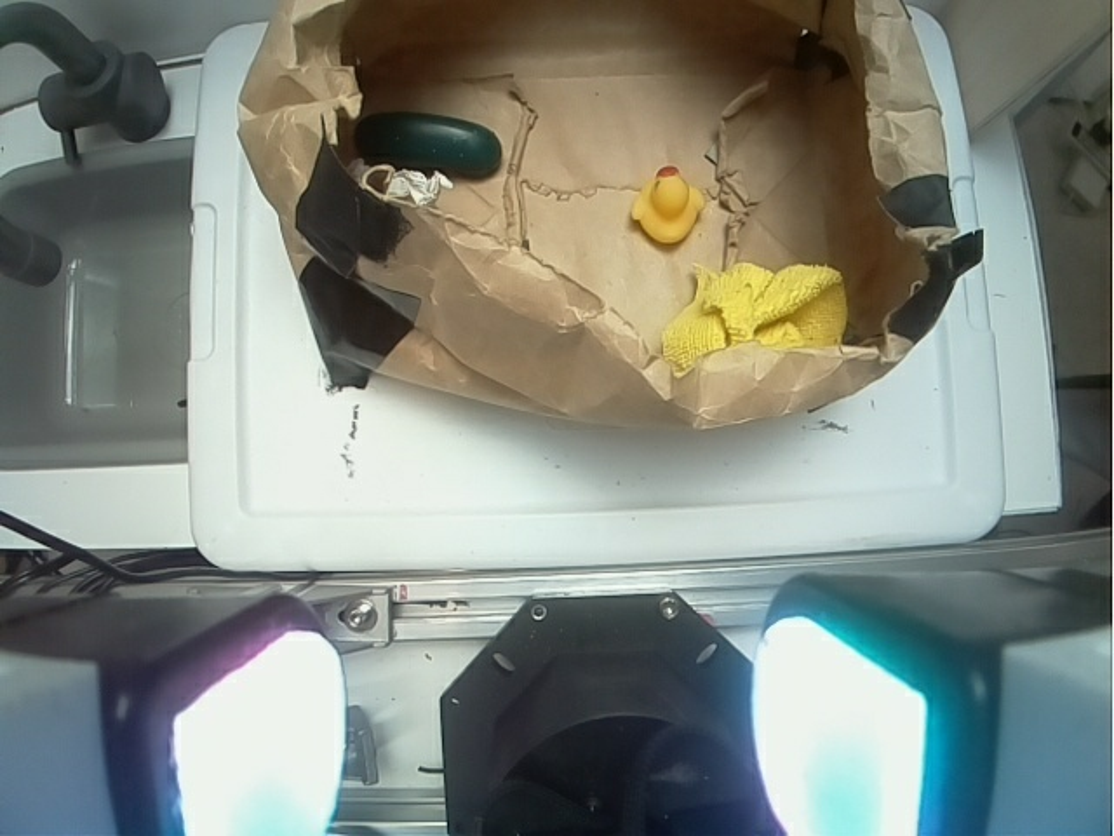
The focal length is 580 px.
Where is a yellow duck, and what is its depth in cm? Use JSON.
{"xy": [667, 208], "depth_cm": 27.6}
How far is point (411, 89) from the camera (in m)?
0.297
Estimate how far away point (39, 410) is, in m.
0.304
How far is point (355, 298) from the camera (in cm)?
23.5
